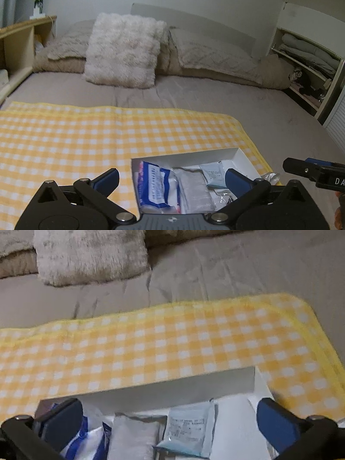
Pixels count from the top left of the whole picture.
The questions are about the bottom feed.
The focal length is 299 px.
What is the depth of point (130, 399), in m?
0.406
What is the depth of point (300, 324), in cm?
51.2
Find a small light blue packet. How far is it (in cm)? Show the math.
Location: (190, 430)
Edges: (166, 422), (213, 431)
Apparent span = √((213 − 166)² + (431 − 422)²) = 48 px
Real span ≈ 6.3 cm
Distance from the camera = focal length × real span / apparent span = 299 × 6.3 / 48 = 39.2 cm
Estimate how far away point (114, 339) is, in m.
0.577
